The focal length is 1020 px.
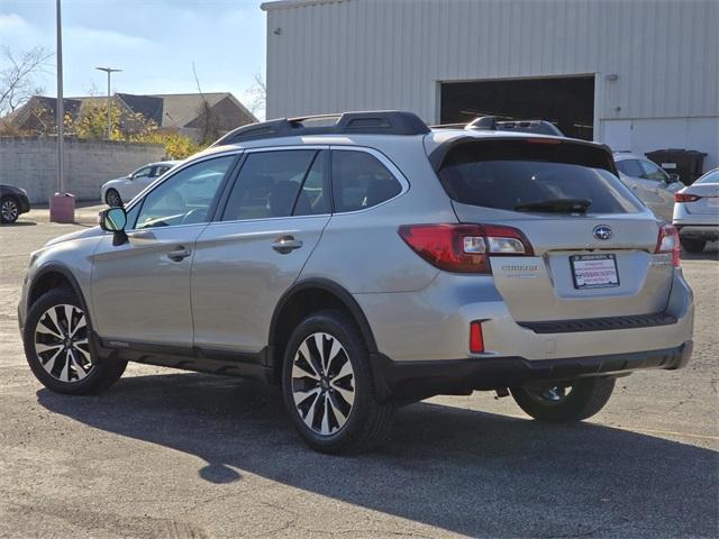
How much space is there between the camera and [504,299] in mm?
4930

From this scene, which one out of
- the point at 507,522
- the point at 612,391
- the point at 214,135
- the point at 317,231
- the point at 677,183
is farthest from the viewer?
the point at 214,135

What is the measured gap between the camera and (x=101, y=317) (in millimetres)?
6926

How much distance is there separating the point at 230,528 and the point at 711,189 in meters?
13.3

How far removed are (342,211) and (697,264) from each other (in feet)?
35.6

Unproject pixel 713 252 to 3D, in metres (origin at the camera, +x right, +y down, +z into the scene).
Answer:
(6.12, -0.30, 17.64)

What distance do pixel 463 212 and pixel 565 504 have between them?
1.47 metres

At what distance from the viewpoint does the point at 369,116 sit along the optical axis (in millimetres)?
5883

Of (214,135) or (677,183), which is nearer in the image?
(677,183)

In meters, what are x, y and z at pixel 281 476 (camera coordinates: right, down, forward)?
(-0.39, 1.04, 5.13)

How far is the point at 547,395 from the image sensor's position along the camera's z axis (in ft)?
21.1

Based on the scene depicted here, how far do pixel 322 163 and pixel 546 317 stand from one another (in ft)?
5.40

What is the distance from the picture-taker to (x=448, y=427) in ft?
20.6

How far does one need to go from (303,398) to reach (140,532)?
1542 mm

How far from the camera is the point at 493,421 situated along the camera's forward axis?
6465 millimetres

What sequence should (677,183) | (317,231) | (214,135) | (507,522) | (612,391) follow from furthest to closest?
(214,135) → (677,183) → (612,391) → (317,231) → (507,522)

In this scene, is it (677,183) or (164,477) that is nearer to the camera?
(164,477)

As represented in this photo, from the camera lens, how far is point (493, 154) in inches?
213

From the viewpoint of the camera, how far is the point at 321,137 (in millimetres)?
6000

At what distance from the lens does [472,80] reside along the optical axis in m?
30.4

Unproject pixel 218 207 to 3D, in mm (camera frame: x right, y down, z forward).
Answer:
(-875, -387, 6340)

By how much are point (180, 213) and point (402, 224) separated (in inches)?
78.6
